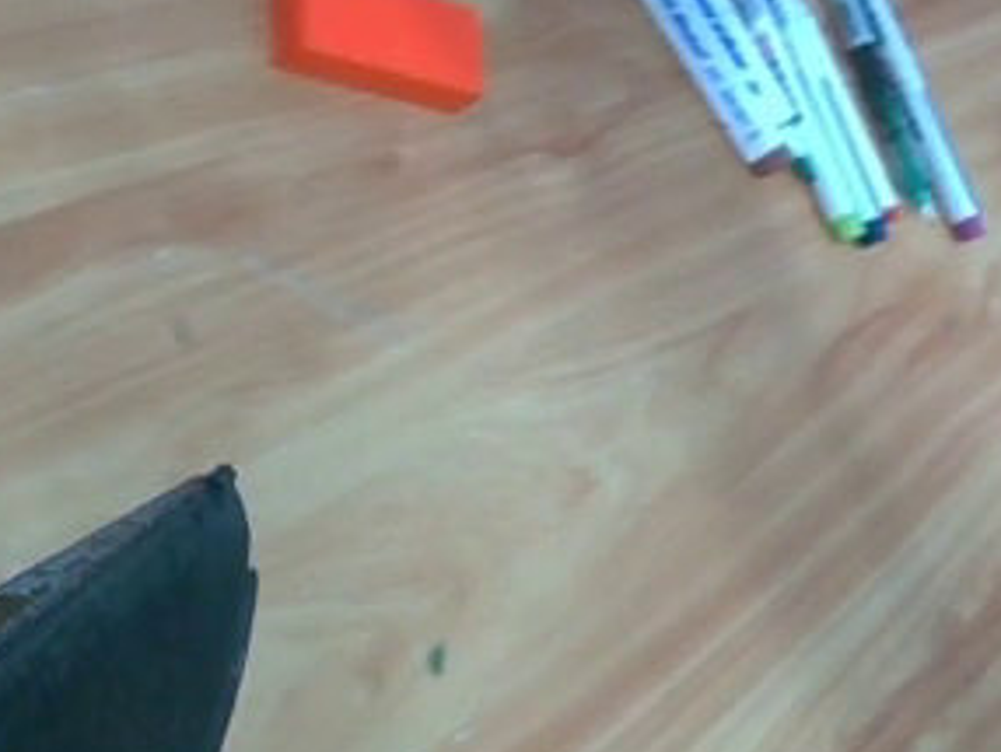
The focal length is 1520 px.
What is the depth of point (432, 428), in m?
0.345
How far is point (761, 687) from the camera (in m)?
0.392
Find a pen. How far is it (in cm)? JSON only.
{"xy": [960, 222], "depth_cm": 51.5}
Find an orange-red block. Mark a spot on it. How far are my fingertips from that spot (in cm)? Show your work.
Where the fingertips would meet: pixel (692, 517), depth ≈ 14.9 cm
Orange-red block: pixel (376, 36), depth ≈ 35.1 cm
Ahead = object depth - fingertip depth = 35.1 - 14.9 = 20.2 cm
Right of the fingertips ≈ -7.5 cm
Down from the fingertips ≈ -8.8 cm
Total distance = sqrt(ahead^2 + right^2 + down^2) = sqrt(20.2^2 + (-7.5)^2 + (-8.8)^2) = 23.3 cm
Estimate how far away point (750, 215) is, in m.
0.448
